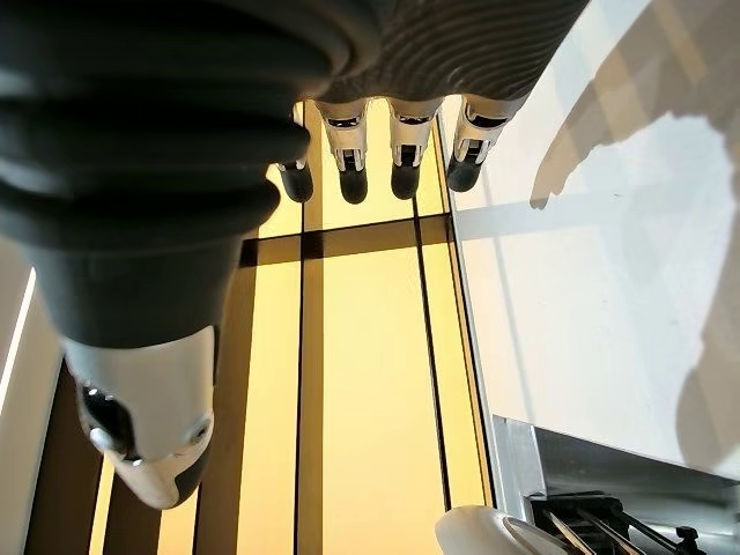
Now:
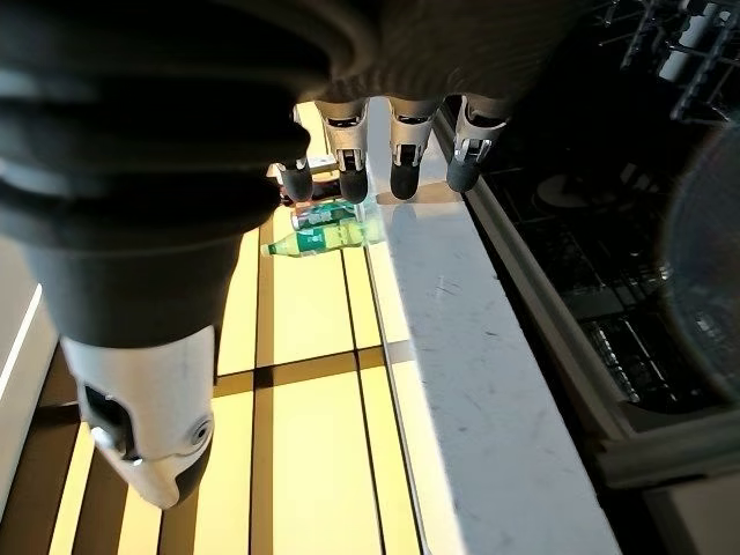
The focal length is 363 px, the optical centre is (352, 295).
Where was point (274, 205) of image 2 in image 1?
on the gripper
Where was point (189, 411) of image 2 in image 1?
on the gripper
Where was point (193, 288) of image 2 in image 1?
on the gripper
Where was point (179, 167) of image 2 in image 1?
on the gripper
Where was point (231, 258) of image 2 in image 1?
on the gripper
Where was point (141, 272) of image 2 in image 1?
on the gripper
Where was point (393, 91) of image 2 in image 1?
on the gripper
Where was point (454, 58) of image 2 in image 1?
on the gripper
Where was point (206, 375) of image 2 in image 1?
on the gripper
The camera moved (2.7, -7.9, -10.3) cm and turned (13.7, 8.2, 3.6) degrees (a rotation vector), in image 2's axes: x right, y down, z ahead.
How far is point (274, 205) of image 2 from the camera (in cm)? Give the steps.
Match in image 1: it moves with the camera, so can't triangulate
Depth by eye ~ 6.4 cm
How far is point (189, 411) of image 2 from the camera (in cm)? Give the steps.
Match in image 1: it moves with the camera, so can't triangulate
Depth by eye ~ 7.6 cm
